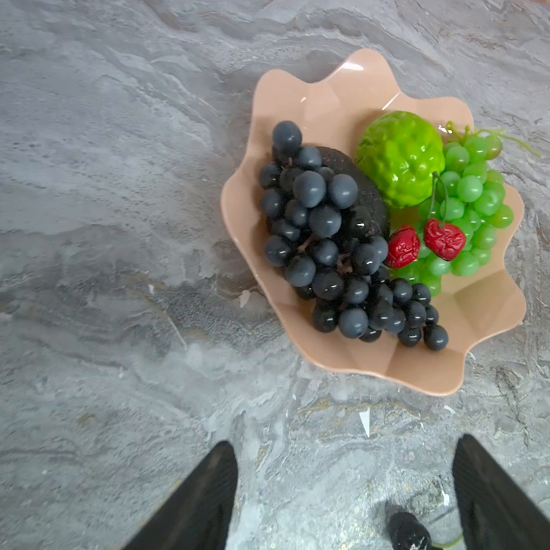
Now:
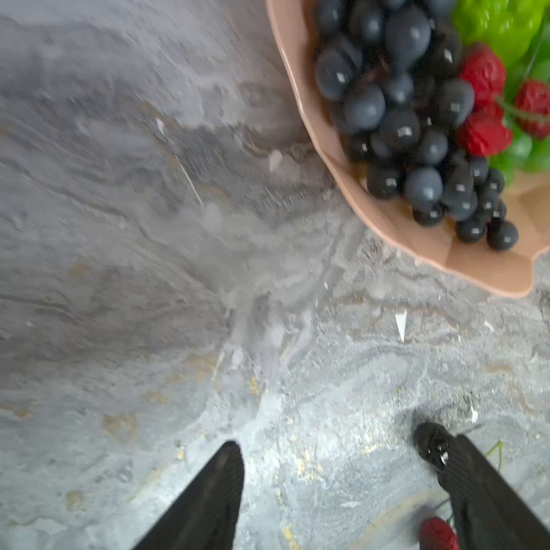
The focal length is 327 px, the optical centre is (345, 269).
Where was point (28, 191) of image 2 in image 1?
[48, 360]
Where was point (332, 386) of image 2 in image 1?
[306, 489]
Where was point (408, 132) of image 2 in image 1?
[333, 286]
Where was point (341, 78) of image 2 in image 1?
[281, 252]
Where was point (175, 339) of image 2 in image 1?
[164, 467]
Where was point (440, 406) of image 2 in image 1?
[411, 495]
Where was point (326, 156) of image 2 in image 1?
[276, 305]
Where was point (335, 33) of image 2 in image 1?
[277, 217]
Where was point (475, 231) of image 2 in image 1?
[412, 337]
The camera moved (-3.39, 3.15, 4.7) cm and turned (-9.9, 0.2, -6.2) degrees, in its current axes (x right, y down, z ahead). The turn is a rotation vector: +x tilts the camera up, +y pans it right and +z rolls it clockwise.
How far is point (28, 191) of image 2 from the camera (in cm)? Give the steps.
Match in image 1: (48, 360)
Lens distortion: small, but non-square pixels can throw off triangulation
Depth by eye ≈ 15.2 cm
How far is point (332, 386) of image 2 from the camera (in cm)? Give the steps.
Match in image 1: (306, 489)
Lens distortion: small, but non-square pixels can throw off triangulation
Depth by eye ≈ 20.7 cm
